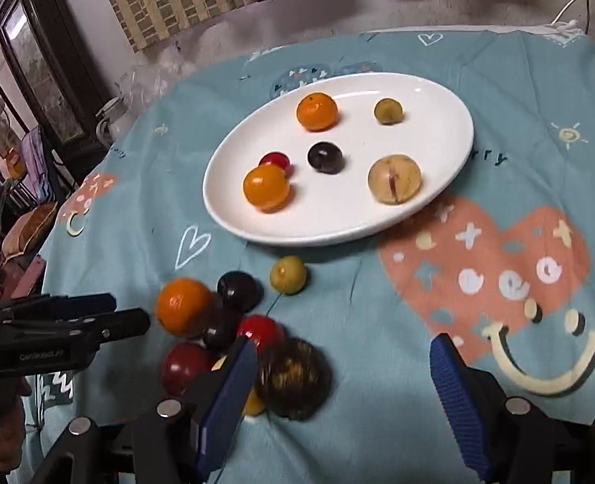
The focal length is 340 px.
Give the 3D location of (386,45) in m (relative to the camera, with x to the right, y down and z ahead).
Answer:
(0.133, -0.319, 0.465)

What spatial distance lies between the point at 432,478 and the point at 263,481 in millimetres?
98

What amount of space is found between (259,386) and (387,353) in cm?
7.8

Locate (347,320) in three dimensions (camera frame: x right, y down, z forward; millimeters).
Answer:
(32, 51, 212)

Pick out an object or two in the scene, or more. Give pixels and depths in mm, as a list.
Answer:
- oval white ceramic plate (437, 126): 286 mm
- tan round fruit (394, 179): 233 mm
- dark plum (325, 158): 291 mm
- small yellow-green fruit (387, 110): 311 mm
- fruit-strewn tabletop (541, 126): 244 mm
- small red fruit (275, 160): 307 mm

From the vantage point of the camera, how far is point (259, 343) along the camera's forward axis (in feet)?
0.644

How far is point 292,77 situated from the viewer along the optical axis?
18.79 inches

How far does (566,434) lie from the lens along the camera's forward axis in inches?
2.03

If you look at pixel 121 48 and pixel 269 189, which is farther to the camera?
pixel 121 48

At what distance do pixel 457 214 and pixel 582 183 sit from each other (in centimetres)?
11.3

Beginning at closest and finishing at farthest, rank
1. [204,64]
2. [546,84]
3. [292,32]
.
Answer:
[546,84] < [292,32] < [204,64]

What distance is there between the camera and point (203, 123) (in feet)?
1.629

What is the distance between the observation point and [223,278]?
249 millimetres

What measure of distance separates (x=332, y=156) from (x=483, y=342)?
197 millimetres

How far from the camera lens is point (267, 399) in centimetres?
16.9

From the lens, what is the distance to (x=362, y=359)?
0.193 meters

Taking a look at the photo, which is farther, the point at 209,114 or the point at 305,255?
the point at 209,114

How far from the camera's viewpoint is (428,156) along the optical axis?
272 millimetres
